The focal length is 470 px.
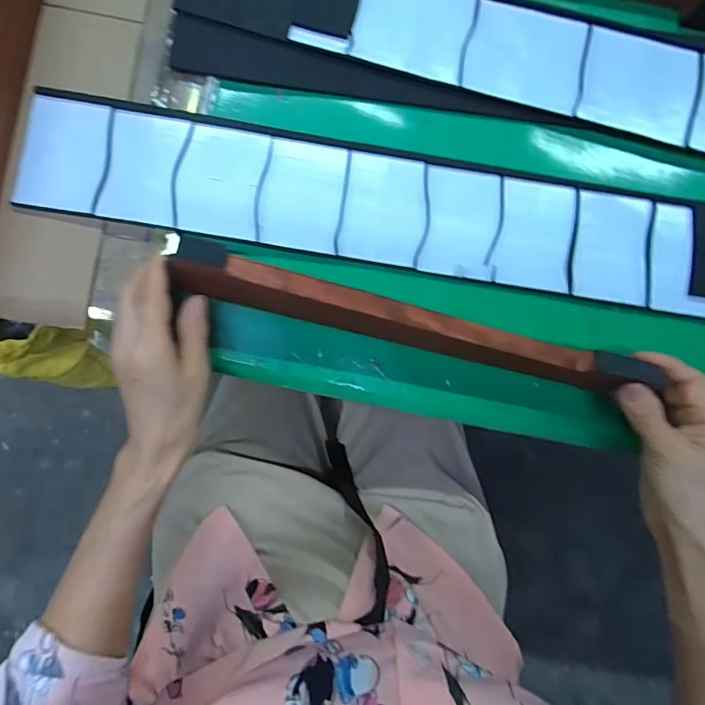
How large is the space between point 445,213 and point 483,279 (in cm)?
6.2

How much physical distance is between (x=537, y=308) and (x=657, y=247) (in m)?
0.109

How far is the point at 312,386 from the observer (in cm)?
37.8

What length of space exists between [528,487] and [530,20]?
3.096 feet

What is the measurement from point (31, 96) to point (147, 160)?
4.24 inches

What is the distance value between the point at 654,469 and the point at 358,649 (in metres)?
0.239

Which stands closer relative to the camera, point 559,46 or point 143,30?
point 143,30

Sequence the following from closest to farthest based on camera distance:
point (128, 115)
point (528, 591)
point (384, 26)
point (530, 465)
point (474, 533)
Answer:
point (128, 115) < point (384, 26) < point (474, 533) < point (530, 465) < point (528, 591)

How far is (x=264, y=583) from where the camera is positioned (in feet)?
1.316

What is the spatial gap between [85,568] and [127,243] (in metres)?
0.228

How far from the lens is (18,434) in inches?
37.12

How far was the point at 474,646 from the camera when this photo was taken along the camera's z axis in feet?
1.442

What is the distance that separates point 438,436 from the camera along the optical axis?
1.710 feet

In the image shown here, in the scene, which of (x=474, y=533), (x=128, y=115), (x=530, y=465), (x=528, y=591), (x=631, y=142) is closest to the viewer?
(x=128, y=115)

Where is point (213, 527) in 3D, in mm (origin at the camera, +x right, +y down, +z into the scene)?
(-136, 161, 453)

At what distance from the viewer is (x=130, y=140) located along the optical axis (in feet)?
1.068

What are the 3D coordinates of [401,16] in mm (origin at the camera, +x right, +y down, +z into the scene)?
(40, -287, 369)

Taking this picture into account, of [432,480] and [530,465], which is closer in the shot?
[432,480]

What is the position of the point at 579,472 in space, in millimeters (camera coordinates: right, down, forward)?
(421, 215, 1028)

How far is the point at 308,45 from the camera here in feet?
1.160

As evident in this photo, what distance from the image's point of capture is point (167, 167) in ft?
1.086

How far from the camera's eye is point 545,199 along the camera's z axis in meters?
0.402
